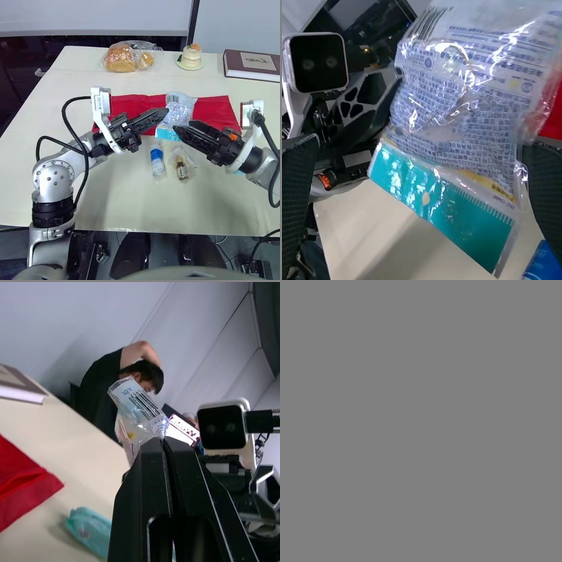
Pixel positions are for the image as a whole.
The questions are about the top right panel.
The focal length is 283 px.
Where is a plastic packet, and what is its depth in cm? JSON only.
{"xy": [476, 83], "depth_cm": 9.5}
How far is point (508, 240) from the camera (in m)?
0.101
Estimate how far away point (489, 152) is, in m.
0.101
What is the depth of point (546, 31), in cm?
8.6
